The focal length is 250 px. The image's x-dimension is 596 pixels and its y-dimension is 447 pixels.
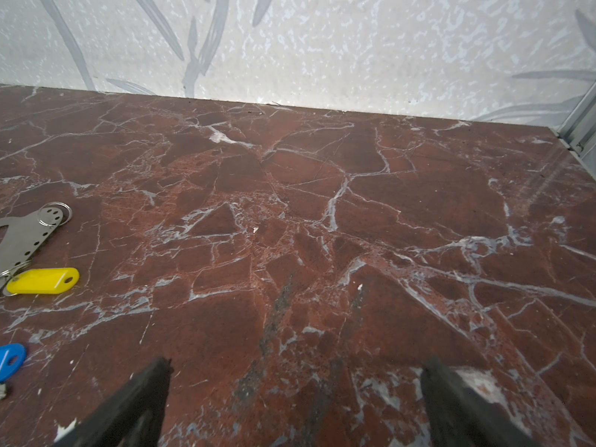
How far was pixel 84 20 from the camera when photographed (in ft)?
1.311

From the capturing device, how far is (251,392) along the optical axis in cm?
14.9

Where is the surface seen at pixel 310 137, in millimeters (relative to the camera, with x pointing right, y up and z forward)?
(16, 106, 333)

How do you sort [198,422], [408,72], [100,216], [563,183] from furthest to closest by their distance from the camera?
[408,72] > [563,183] > [100,216] > [198,422]

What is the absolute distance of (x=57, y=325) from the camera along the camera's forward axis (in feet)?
0.568

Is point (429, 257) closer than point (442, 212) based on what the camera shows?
Yes

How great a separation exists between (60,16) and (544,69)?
72.4cm

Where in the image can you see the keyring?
(26, 241)

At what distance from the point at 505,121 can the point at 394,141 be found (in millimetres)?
204

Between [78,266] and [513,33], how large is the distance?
53.3cm

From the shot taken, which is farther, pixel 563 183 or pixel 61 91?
pixel 61 91

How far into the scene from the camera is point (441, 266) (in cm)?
20.7

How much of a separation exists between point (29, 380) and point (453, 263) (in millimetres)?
306

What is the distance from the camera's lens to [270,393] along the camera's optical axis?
0.489ft

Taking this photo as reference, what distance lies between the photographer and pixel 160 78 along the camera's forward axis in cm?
44.1

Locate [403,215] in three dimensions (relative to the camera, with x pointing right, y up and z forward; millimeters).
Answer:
(101, 7, 244)

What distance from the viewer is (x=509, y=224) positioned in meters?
0.238

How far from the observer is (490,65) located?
13.77 inches
